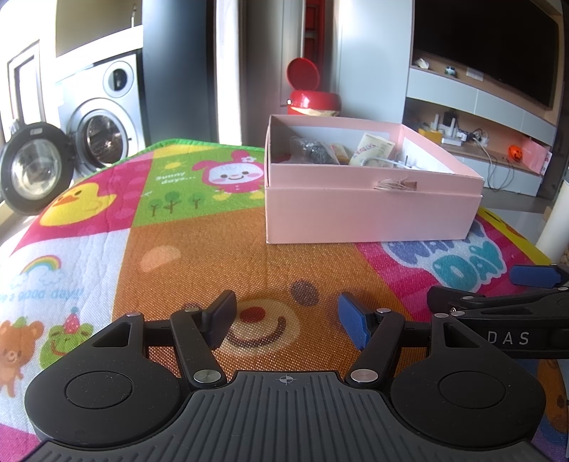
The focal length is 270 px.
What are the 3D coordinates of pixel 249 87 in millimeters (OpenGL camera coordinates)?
(-175, 741, -1182)

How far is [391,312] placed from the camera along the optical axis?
0.095m

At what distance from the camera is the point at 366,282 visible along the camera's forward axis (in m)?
0.183

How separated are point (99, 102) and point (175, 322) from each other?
1.405 metres

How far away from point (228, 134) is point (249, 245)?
1040 mm

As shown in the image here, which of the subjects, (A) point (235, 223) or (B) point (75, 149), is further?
(B) point (75, 149)

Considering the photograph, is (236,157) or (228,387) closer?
(228,387)

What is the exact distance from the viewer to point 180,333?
0.080 meters

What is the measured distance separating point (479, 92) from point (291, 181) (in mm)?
1982

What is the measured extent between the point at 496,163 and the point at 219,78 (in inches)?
80.17

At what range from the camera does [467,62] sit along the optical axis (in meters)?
1.218

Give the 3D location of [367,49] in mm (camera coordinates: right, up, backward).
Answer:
(484, 1074, -1211)

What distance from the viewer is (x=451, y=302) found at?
5.24 inches

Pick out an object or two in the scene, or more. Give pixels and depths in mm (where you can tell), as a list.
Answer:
- colourful play mat (199,263): 196 mm
- cream carton (372,153): 301 mm
- dark crinkled bag (313,151)
- pink cardboard box (370,213): 202 mm

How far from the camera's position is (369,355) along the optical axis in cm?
6.8

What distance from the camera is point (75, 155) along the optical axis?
109.7cm

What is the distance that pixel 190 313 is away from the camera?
0.098 m

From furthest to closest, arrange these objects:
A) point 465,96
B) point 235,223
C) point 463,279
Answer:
1. point 465,96
2. point 235,223
3. point 463,279
